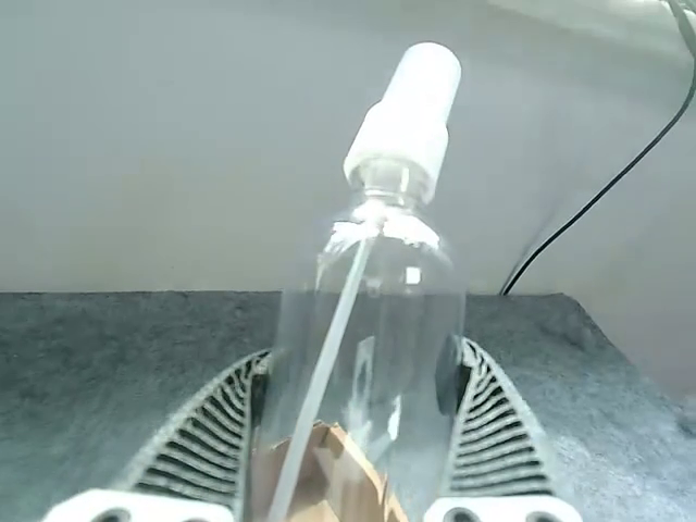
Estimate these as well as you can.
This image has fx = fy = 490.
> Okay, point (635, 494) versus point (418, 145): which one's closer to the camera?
point (418, 145)
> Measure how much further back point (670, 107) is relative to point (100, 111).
126 mm
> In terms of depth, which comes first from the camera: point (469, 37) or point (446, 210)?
point (469, 37)
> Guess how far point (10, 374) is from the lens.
282 mm
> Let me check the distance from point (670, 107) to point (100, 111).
444 mm
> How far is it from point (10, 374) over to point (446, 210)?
325 mm
